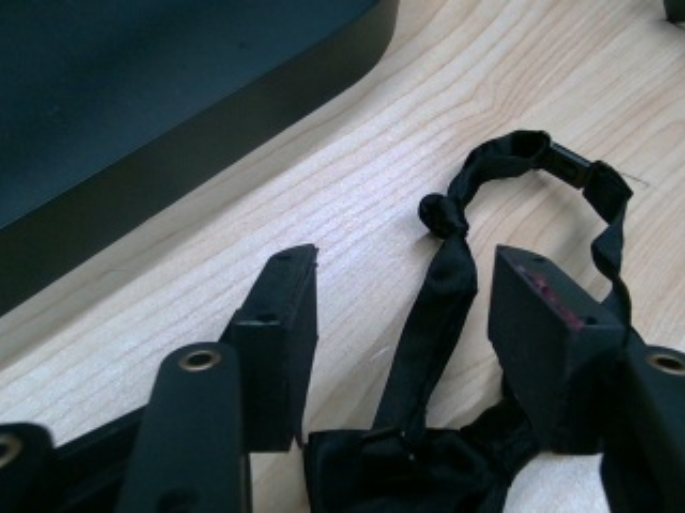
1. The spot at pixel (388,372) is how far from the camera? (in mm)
Somewhere near 131mm.
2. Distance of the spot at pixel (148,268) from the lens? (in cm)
The spot at pixel (148,268) sits about 14.2cm away.
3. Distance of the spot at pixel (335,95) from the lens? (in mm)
The camera is 178mm from the spot at pixel (335,95).
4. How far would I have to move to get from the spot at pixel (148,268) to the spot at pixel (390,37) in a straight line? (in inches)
I get 5.2in.
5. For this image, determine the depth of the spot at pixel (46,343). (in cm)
Looks like 13.0cm.
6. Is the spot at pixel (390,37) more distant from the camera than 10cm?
Yes.
